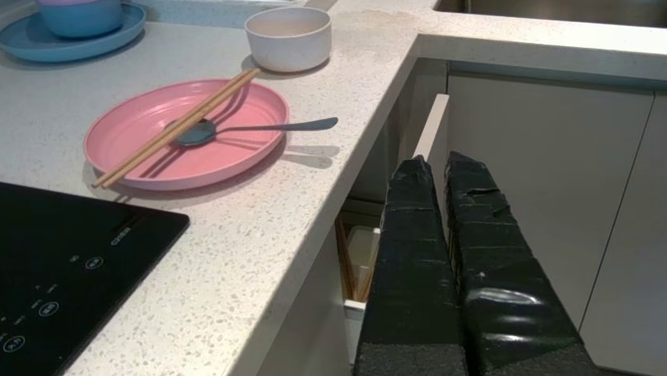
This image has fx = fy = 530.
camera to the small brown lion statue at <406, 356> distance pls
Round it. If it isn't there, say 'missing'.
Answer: missing
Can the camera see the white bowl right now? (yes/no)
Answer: Yes
